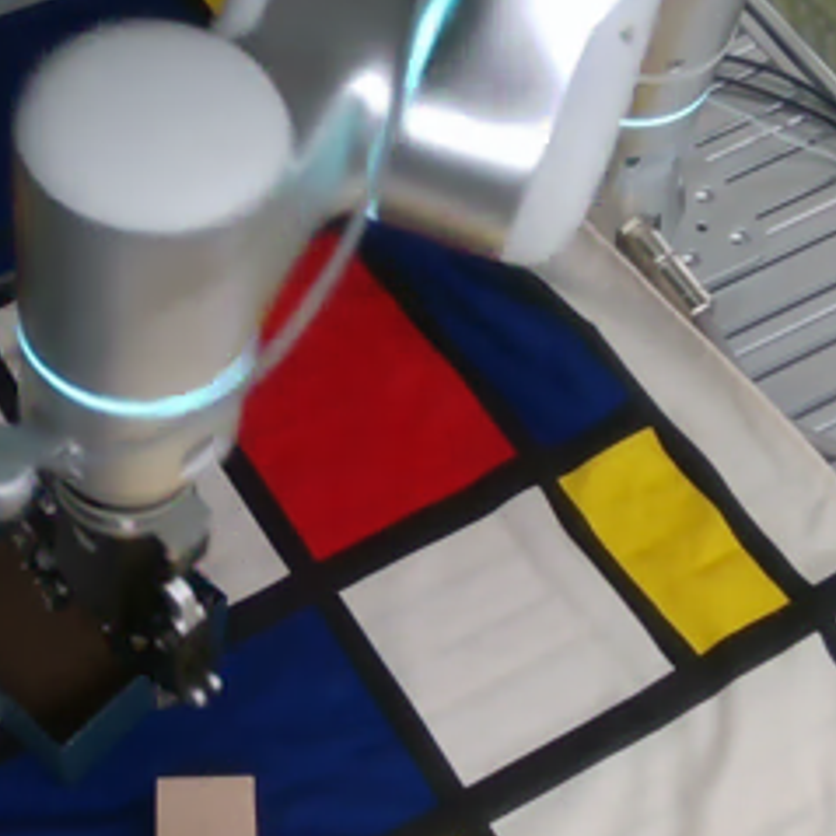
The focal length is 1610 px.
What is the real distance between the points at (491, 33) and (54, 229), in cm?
18.6
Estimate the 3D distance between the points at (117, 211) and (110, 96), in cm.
3.8
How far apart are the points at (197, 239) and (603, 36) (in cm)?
18.5
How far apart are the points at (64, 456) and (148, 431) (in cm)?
4.3
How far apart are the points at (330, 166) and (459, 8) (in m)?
0.09
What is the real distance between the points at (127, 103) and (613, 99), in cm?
20.6
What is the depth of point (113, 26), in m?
0.53
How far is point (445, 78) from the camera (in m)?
0.61
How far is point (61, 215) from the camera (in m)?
0.55
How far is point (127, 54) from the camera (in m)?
0.52
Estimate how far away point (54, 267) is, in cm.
57.4
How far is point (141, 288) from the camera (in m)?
0.56
